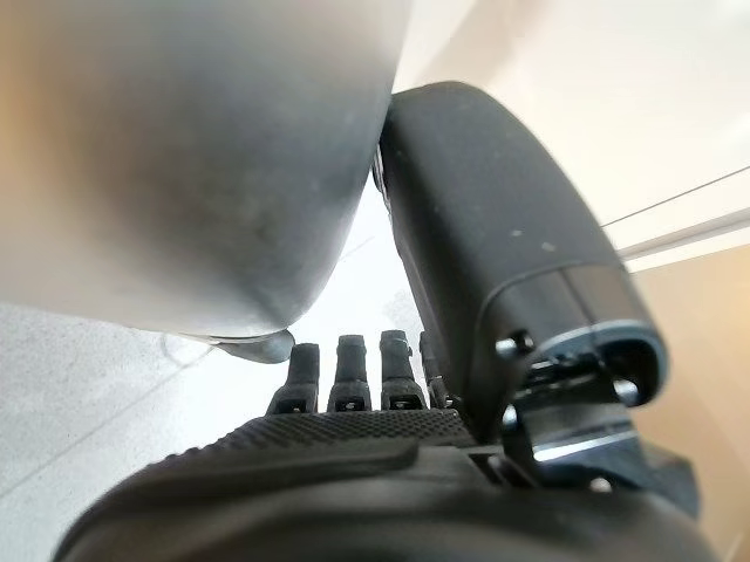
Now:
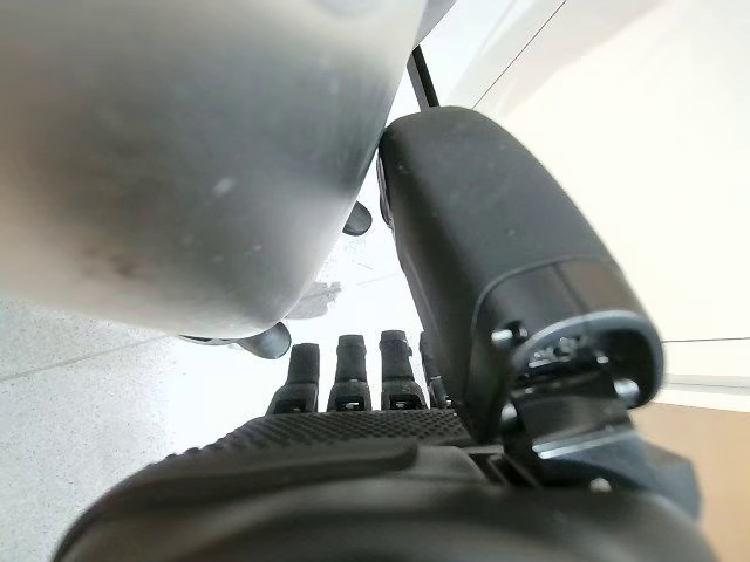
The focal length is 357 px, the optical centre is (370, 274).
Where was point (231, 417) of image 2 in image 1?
hidden
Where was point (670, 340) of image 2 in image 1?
[638, 213]
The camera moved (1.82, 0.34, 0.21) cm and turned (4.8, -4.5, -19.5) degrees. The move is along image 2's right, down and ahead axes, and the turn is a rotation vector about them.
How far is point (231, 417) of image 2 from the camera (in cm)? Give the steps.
In image 1: hidden, so can't triangulate
Estimated depth ~ 63.1 cm
